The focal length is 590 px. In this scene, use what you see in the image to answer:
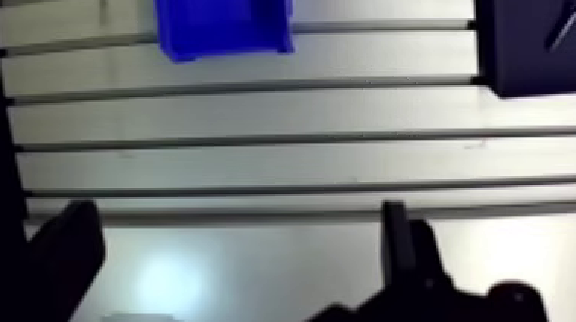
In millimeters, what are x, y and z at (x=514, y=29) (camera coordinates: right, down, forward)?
(197, -115, 474)

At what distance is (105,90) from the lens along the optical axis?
0.536m

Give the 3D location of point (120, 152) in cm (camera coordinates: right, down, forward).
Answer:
(-16.2, -0.8, 55.0)

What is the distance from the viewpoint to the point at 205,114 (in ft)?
1.741

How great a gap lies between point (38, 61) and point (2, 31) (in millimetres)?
52

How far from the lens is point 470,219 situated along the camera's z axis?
1.743 feet

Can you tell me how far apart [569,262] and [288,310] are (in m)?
0.294

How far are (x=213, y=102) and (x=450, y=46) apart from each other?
218mm

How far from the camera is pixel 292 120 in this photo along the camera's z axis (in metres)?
0.526

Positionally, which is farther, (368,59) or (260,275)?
(260,275)

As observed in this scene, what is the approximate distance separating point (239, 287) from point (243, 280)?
1.1 centimetres

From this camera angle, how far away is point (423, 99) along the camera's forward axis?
51.0 cm

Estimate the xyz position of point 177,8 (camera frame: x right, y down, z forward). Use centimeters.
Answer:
(-9.4, -12.7, 47.2)

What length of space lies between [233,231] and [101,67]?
20.0 cm

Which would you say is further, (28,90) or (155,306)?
(155,306)

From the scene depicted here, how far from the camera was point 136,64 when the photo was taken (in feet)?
1.706

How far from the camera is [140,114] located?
0.536m

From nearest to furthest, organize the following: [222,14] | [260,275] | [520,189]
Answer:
[222,14]
[520,189]
[260,275]

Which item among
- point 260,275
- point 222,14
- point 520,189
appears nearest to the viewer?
point 222,14

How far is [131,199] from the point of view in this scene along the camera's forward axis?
56.7cm

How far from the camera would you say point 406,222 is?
0.483 ft

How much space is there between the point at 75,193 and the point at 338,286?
0.282 metres

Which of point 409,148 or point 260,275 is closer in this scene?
point 409,148
